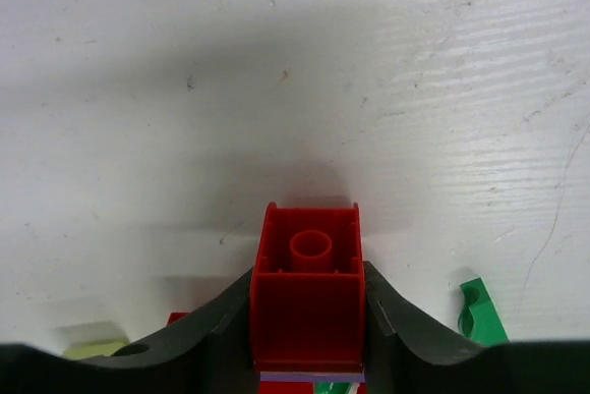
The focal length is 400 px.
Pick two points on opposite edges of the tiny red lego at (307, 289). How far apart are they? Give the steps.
Real span ≈ 5.4 cm
Edge pixels: (306, 372), (308, 209)
Apparent span = √((308 - 306)² + (372 - 209)²) = 163 px
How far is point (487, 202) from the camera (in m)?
0.157
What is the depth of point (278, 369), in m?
0.118
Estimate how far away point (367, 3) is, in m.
0.124
